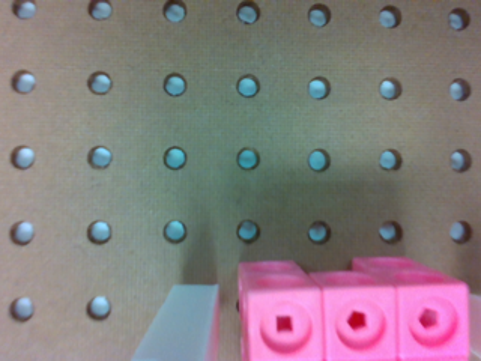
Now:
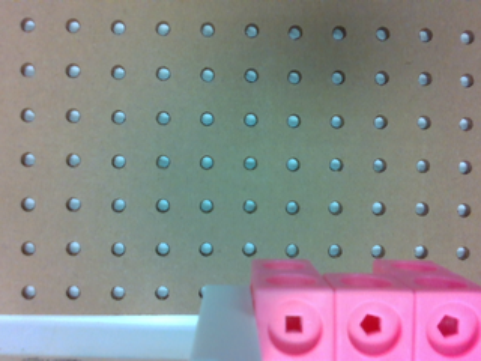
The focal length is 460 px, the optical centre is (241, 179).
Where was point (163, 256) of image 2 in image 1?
[101, 318]
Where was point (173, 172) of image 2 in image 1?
[118, 174]
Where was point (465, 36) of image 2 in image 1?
out of view
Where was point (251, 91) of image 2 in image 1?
[249, 37]
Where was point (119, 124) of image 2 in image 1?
[23, 93]
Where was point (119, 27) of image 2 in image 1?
out of view
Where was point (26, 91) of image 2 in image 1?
out of view
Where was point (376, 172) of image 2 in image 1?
[455, 171]
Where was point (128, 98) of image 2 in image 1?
[38, 49]
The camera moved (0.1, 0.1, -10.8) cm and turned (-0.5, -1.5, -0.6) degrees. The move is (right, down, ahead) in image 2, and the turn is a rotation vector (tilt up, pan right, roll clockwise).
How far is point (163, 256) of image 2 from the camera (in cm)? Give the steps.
Same point in image 1: (101, 318)
Lens distortion: small
With the camera's turn undone = (101, 318) rotated by (0.5, 1.5, 0.6) degrees = (113, 311)
Parallax in y = 311 − 256 = 55 px
Pixels from centre = 311 − 179 = 132 px
Depth = (focal length × move down − pixels from centre × move ahead) ÷ parallax = (460 × 0.1 − 132 × (-10.8)) ÷ 55 = (46 − (-1425.6)) ÷ 55 = 1471.6 ÷ 55 = 26.8 cm
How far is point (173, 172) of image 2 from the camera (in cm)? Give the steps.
Same point in image 1: (118, 174)
Lens distortion: small
With the camera's turn undone = (118, 174) rotated by (0.5, 1.5, 0.6) degrees = (131, 169)
Parallax in x = 131 − 173 = -42 px
Pixels from centre = 131 − 241 = -110 px
Depth = (focal length × move right − pixels from centre × move ahead) ÷ parallax = (460 × 0.1 − (-110) × (-10.8)) ÷ (-42) = (46 − 1188) ÷ (-42) = -1142 ÷ (-42) = 27.2 cm
